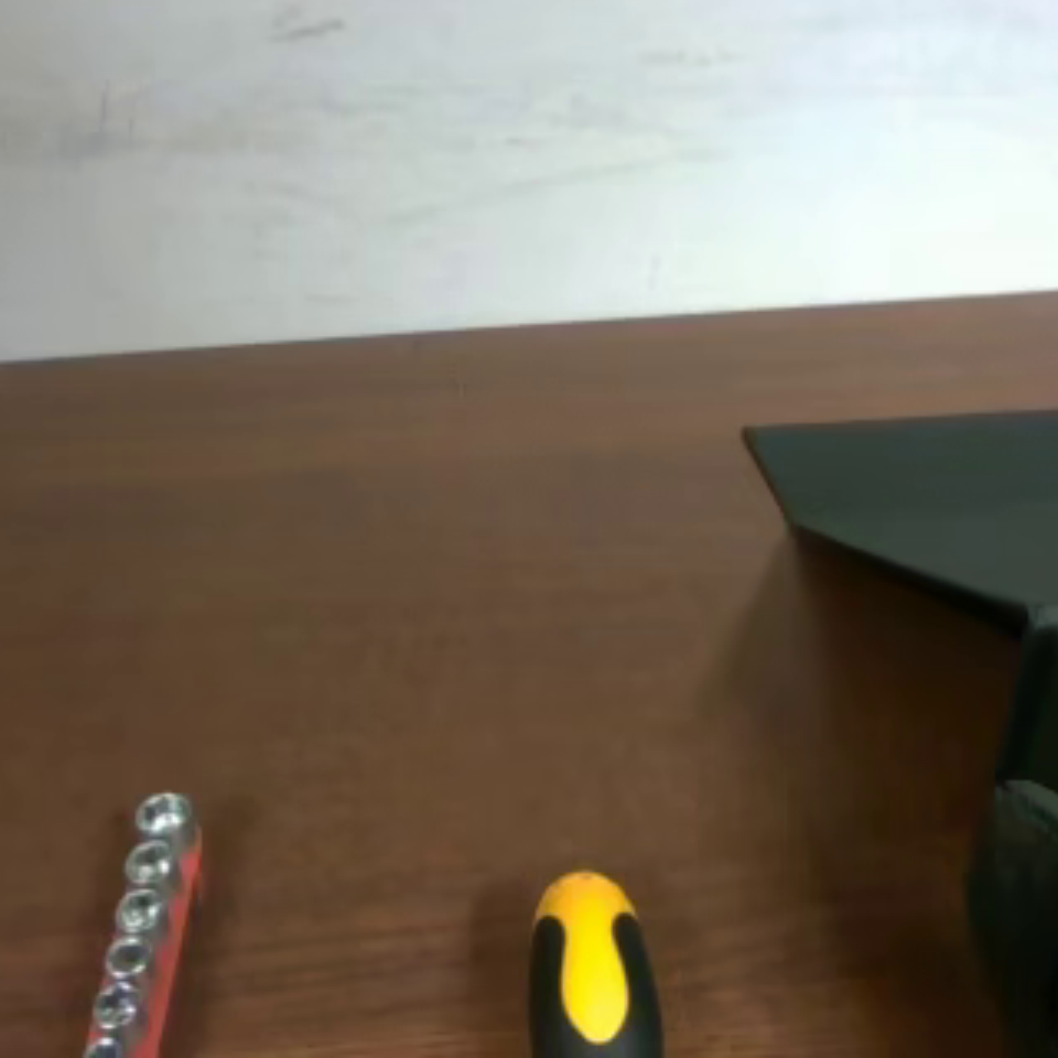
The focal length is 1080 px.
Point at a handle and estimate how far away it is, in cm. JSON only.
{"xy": [593, 990], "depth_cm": 23.0}
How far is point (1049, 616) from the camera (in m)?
0.256
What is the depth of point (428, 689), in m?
0.359
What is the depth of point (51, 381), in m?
0.575
